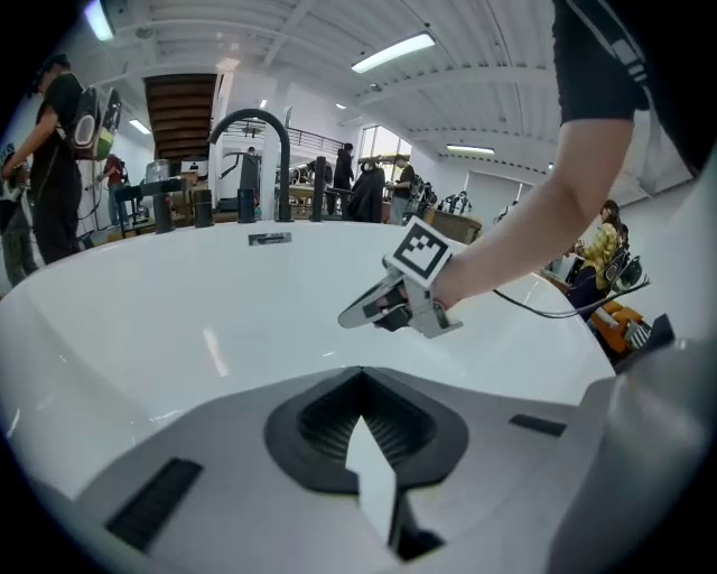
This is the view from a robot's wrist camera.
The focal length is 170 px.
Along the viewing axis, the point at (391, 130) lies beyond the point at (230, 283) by 2.628 m.
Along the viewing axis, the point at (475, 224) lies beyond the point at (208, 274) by 1.170 m.
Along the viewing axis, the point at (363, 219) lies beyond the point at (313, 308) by 0.928 m.
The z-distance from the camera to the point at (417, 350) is 0.644 m.
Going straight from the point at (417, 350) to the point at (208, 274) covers 0.717 m.
